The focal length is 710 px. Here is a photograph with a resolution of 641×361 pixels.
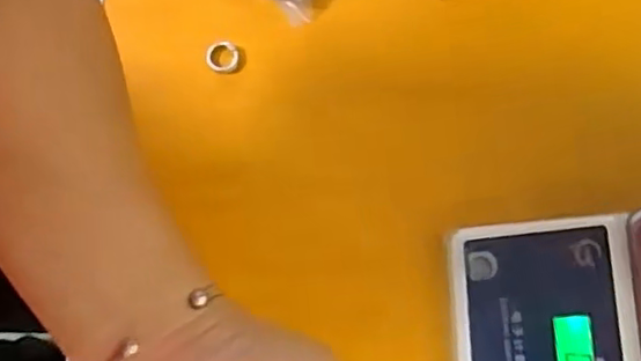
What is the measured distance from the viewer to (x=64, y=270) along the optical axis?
27.0 centimetres

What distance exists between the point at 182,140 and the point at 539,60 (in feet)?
0.817

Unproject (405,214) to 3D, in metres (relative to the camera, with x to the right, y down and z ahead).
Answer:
(0.057, 0.023, 0.472)

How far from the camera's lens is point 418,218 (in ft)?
1.544

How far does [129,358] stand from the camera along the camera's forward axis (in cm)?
26.8

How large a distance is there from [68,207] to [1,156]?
30 millimetres

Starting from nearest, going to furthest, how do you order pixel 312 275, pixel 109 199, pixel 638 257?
pixel 109 199 → pixel 638 257 → pixel 312 275

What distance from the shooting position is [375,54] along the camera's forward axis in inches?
19.26

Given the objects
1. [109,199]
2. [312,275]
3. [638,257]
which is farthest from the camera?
[312,275]

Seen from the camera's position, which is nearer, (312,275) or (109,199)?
(109,199)

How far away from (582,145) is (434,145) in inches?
3.90

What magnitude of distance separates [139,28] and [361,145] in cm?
17.4

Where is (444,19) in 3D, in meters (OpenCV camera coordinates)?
(0.087, -0.113, 0.482)

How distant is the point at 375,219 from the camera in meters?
0.473

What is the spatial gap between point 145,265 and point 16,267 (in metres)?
0.047

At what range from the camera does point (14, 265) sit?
274 mm

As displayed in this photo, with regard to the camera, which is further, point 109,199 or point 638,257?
point 638,257

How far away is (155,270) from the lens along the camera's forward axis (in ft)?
0.897

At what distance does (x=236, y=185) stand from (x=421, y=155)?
12.6 cm

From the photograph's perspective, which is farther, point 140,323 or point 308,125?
point 308,125

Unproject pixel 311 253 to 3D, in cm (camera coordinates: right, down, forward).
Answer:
(-0.5, 4.7, 46.4)

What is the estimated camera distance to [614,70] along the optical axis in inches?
18.26

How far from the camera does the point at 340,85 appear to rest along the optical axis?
0.489m
